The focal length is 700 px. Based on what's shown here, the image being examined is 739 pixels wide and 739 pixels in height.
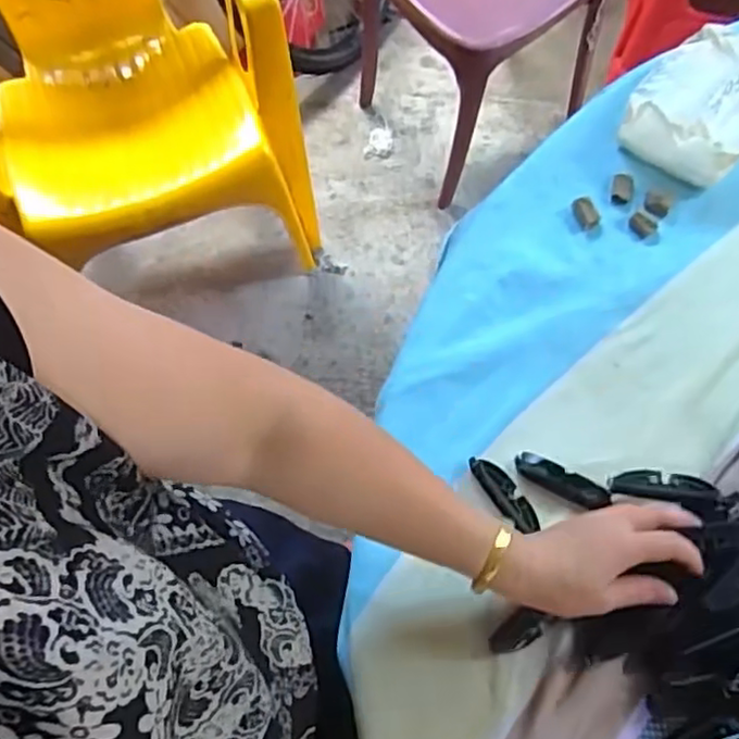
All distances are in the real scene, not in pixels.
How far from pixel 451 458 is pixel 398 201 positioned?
1215 millimetres

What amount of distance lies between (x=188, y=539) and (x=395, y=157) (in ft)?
4.82

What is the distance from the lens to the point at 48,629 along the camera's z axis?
0.684 feet

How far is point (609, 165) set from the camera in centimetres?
64.2

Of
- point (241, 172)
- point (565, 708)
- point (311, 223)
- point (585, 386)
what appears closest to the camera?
point (565, 708)

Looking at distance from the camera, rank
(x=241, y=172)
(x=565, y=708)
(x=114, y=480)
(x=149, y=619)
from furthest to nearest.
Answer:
(x=241, y=172), (x=565, y=708), (x=114, y=480), (x=149, y=619)

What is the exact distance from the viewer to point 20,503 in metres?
0.23

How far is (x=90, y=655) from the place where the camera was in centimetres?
22.0

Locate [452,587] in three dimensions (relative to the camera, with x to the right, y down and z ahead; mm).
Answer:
(64, 166, 517)

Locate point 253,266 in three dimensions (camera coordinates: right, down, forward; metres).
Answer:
(-0.258, -0.226, 1.608)

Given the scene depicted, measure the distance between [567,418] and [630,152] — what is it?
0.26m

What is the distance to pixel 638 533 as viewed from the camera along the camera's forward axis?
0.47 meters

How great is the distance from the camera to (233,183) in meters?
1.22

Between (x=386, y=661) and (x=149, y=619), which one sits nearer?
(x=149, y=619)

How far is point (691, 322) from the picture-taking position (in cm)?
58.7

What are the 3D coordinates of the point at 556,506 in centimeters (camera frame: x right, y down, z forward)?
(14.5, 10.6, 52.6)

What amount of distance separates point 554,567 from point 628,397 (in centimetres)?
18.0

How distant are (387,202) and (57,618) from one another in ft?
5.04

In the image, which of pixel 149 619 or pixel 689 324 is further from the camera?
pixel 689 324

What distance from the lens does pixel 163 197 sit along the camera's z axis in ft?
3.92

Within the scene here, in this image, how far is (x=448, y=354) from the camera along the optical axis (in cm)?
58.3

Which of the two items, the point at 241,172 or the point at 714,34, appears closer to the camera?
the point at 714,34

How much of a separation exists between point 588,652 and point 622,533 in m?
0.10
